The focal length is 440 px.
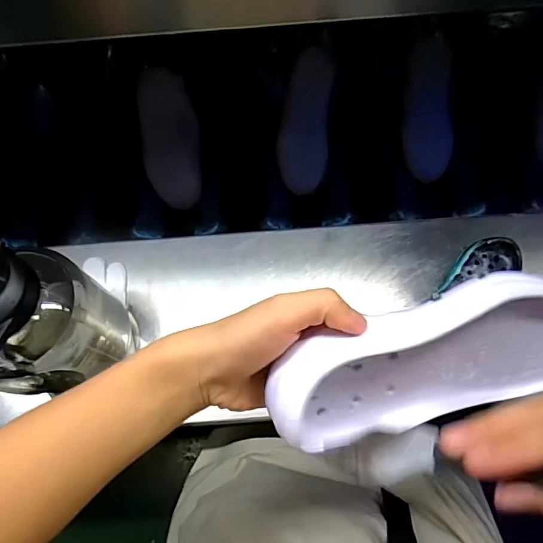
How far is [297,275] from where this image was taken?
55.8 centimetres

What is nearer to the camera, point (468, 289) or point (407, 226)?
point (468, 289)

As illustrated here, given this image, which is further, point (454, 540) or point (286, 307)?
point (454, 540)

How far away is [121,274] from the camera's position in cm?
56.4

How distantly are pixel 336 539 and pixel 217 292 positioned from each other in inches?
11.69

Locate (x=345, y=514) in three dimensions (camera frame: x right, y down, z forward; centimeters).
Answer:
(6.5, 21.4, 38.6)

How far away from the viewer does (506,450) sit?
7.22 inches

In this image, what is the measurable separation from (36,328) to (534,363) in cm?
43.3

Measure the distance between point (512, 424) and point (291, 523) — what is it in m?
0.27

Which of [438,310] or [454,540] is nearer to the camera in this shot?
[438,310]

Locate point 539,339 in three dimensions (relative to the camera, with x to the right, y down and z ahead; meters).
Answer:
(0.176, 0.045, 0.288)

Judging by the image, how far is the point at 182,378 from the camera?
0.800 ft

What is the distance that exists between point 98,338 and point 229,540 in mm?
233

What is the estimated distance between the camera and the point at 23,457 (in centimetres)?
24.2

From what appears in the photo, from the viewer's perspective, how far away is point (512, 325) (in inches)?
10.97

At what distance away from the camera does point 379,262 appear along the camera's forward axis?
0.56 meters

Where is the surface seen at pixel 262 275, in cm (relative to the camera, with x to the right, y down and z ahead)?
(-1.1, 0.6, 55.9)

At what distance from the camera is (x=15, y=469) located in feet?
0.79

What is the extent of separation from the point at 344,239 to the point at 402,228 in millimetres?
81

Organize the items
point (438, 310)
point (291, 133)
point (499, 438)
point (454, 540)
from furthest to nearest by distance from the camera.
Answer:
point (291, 133)
point (454, 540)
point (438, 310)
point (499, 438)

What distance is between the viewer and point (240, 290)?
0.55m

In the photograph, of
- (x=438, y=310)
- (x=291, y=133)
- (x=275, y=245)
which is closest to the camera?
(x=438, y=310)

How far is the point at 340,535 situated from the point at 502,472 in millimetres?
234
